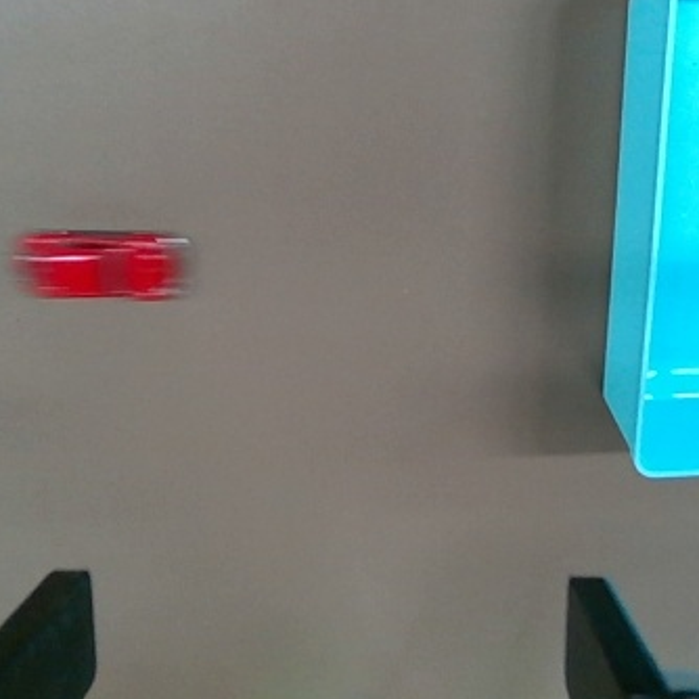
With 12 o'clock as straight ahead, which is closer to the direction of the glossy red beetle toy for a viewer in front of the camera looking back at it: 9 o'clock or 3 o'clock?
3 o'clock

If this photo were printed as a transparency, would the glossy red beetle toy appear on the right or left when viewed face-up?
left

